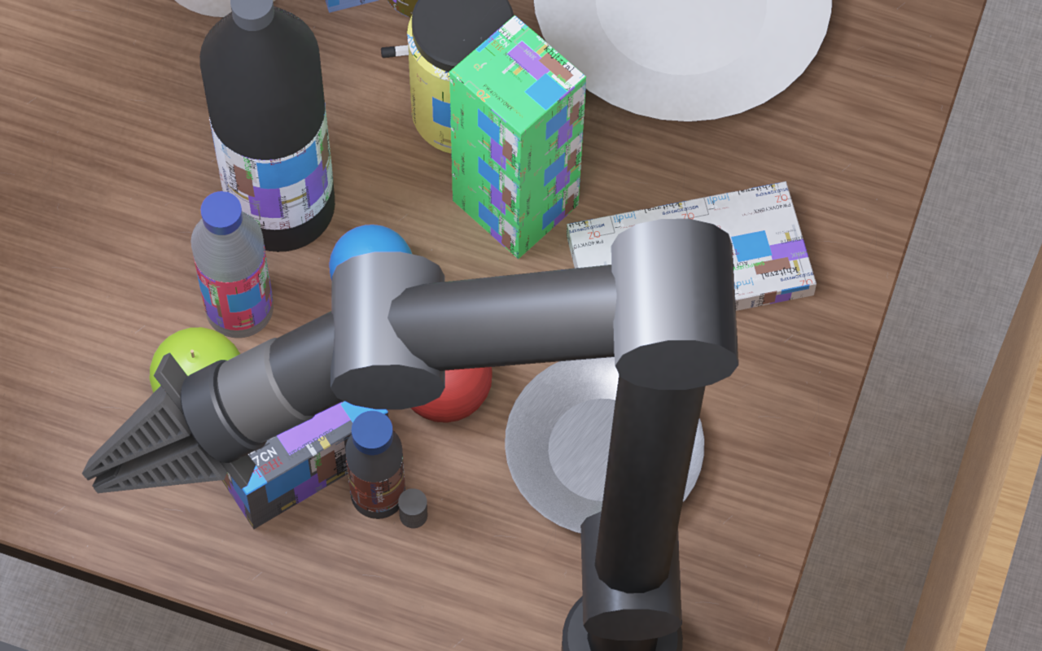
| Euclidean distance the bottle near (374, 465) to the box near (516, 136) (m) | 0.26 |
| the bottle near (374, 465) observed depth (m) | 2.10 |
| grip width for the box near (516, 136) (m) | 0.10 |
